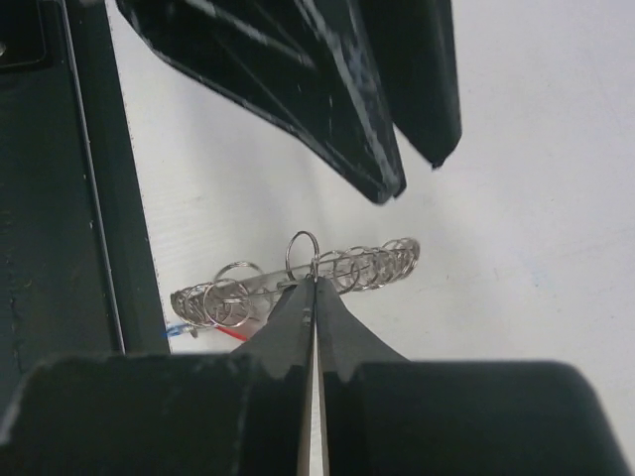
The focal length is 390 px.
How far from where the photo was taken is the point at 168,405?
0.102 feet

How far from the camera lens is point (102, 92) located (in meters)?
0.319

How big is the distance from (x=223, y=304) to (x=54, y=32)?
0.895ft

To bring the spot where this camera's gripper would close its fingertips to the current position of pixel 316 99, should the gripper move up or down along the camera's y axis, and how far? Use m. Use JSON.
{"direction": "up", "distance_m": 0.052}

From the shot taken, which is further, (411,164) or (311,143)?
(411,164)

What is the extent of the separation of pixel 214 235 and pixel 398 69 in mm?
227

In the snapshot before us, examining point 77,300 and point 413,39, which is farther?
point 77,300

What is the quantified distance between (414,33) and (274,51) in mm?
35

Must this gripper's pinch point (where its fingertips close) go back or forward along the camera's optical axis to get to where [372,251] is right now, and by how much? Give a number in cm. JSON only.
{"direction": "forward", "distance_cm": 15.1}

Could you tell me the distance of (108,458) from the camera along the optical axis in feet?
0.094

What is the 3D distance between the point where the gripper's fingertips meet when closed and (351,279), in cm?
15.6

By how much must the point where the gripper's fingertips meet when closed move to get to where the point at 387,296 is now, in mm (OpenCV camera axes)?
(56, 24, 159)

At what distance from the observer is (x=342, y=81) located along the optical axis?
83mm

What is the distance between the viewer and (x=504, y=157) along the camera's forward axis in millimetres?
348

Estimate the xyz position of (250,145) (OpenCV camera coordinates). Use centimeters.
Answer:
(-5.7, -8.2, 32.2)

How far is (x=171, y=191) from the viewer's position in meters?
0.306

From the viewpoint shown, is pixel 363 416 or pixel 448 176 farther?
pixel 448 176

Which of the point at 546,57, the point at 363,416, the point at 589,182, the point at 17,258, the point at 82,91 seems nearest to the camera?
the point at 363,416

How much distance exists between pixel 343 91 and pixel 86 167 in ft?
0.949

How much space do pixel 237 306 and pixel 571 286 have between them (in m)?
0.281

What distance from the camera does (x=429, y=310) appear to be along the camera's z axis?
310 millimetres

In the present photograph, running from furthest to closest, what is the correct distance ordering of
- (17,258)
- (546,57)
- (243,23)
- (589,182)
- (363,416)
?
(546,57), (589,182), (17,258), (243,23), (363,416)

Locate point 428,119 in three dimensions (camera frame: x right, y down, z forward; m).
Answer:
(0.030, -0.034, 0.106)

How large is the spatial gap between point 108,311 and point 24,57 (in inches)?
8.59

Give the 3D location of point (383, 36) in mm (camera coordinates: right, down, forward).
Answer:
(17, -54, 100)

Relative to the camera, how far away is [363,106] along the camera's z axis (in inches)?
3.31

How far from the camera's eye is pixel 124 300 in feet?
0.941
